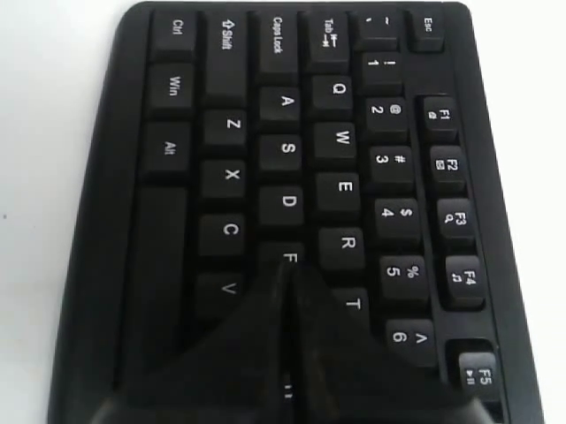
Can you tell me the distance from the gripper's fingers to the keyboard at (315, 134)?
0.064 m

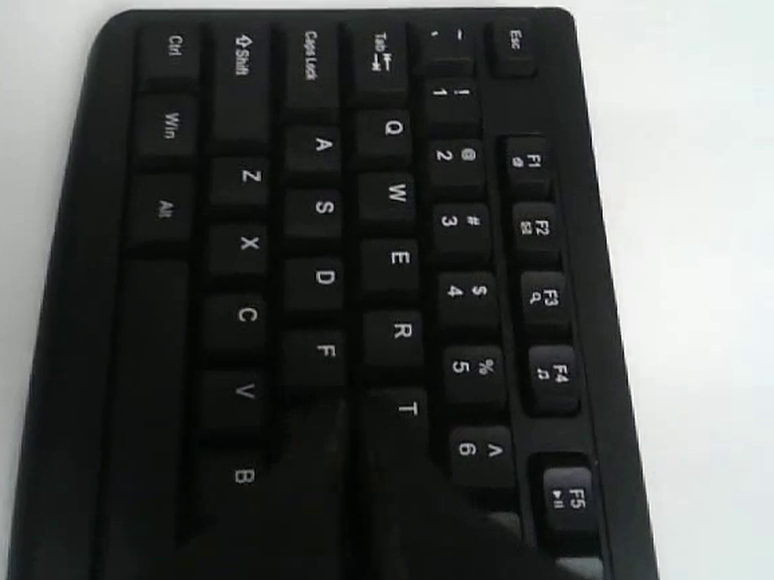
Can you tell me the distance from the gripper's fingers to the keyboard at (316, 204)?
0.077 m

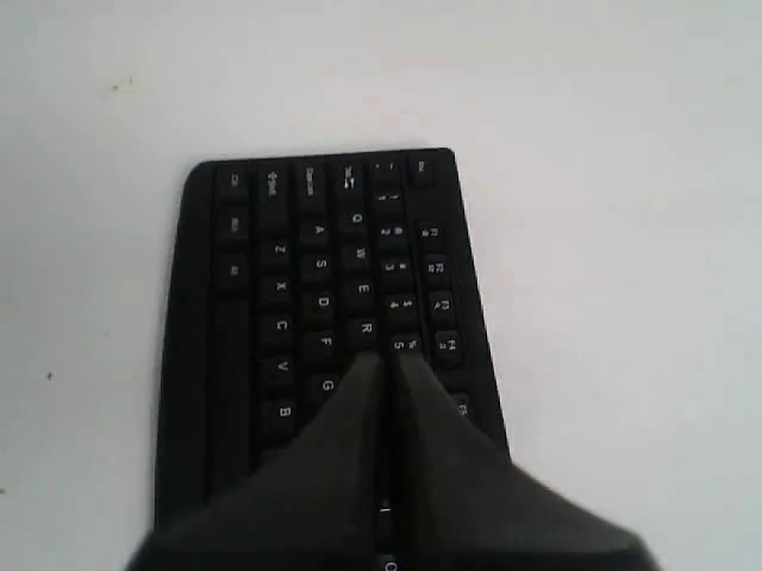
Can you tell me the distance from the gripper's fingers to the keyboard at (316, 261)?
0.166 m

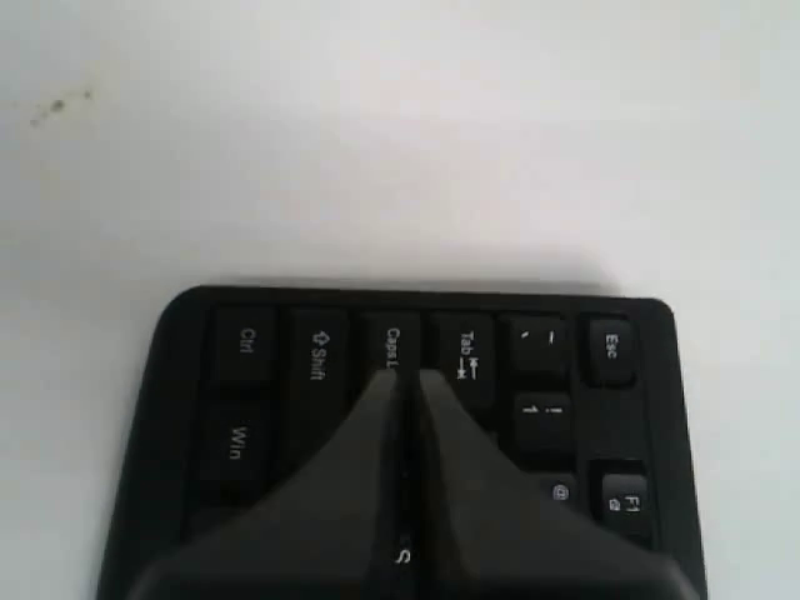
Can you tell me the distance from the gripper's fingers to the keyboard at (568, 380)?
0.059 m

